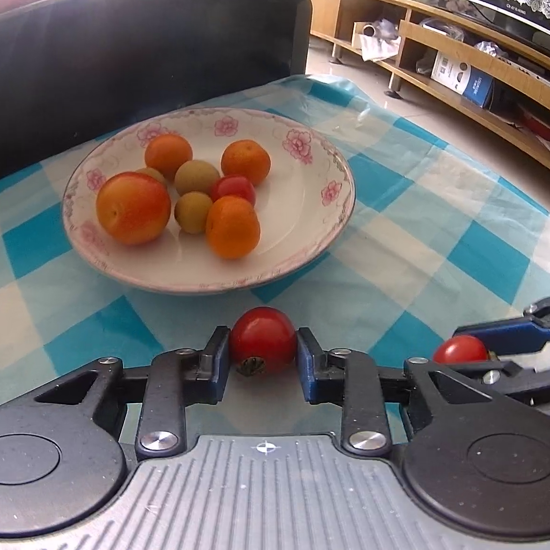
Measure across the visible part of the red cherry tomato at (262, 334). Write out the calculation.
True span ≈ 2.7 cm
Endpoints: (259, 306), (266, 373)
Span in the image = √((266 - 259)² + (373 - 306)²) = 67 px
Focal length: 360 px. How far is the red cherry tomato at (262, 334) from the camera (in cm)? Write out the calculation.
Depth = focal length × true span / span in the image = 360 × 2.7 / 67 = 14.5 cm
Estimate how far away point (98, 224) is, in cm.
19.1
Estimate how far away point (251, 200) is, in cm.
20.4
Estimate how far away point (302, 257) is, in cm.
16.1
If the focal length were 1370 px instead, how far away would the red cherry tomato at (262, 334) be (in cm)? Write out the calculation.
Depth = focal length × true span / span in the image = 1370 × 2.7 / 67 = 55.2 cm
